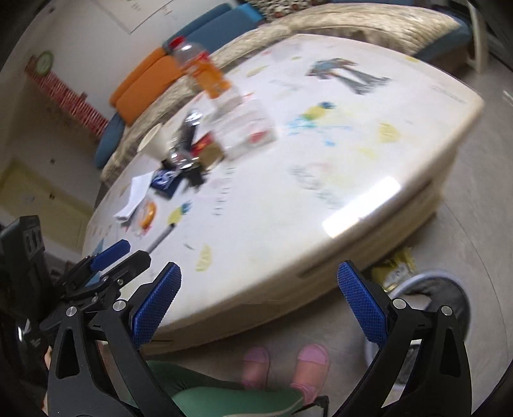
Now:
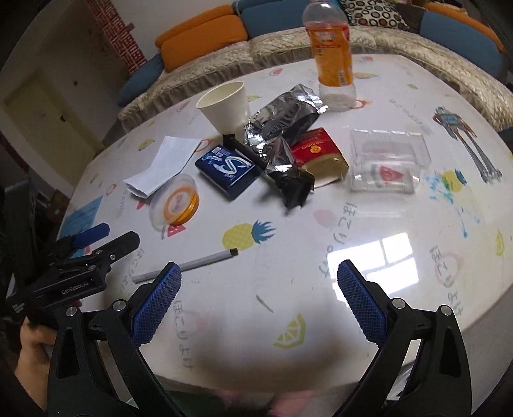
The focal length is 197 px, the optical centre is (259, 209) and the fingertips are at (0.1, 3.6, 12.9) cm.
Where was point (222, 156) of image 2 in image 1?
[161, 175]
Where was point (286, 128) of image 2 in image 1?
[185, 142]
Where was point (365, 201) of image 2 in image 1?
[240, 162]
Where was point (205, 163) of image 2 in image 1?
[154, 183]
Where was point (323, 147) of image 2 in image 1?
[206, 142]
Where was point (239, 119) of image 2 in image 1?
[164, 148]
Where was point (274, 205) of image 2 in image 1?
[190, 189]
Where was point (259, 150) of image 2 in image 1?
[176, 162]
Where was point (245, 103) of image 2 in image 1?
[165, 137]
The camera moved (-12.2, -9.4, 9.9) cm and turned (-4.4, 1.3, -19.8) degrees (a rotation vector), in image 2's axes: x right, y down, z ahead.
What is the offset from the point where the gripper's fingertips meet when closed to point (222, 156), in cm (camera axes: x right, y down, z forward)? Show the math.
Match in image 1: (161, 175)
Lens distortion: too large to triangulate
Estimated depth ≈ 26.9 cm
Right of the camera ≈ -5.2 cm
Down from the camera ≈ -7.5 cm
From the fingertips = (right, down, depth) - fingertips = (-5.2, -7.5, 26.9) - (0.1, 3.6, 12.9) = (-5.3, -11.1, 14.0) cm
Between the fingers? no
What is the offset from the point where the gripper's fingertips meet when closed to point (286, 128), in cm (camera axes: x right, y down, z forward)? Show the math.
Match in image 1: (185, 142)
Lens distortion: too large to triangulate
Estimated depth ≈ 21.7 cm
Right of the camera ≈ 3.2 cm
Down from the camera ≈ -9.5 cm
From the fingertips = (right, down, depth) - fingertips = (3.2, -9.5, 21.7) - (0.1, 3.6, 12.9) = (3.1, -13.1, 8.8) cm
Between the fingers? no
